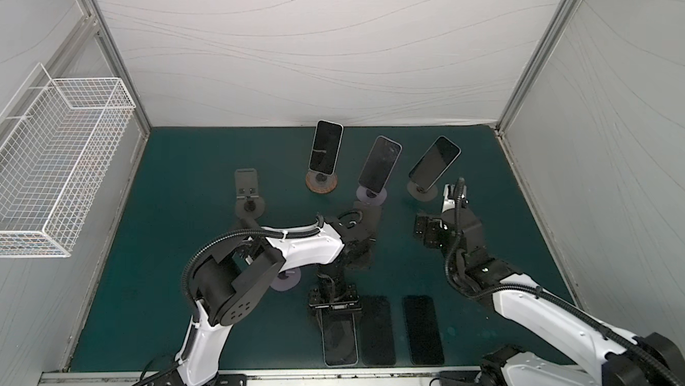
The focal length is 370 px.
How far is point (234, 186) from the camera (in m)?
0.988
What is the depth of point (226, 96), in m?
1.184
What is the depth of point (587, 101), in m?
0.908
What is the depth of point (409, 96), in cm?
120.6
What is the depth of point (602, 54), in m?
0.872
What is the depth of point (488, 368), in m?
0.680
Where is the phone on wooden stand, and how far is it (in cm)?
(330, 132), 100.8 cm
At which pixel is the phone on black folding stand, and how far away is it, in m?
(425, 342), 0.816 m
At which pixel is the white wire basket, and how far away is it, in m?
(28, 182), 0.701 m
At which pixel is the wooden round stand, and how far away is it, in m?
(320, 184), 1.101 m
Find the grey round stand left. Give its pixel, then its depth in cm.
(249, 206), 105.8 cm
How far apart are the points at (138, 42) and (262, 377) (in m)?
0.901
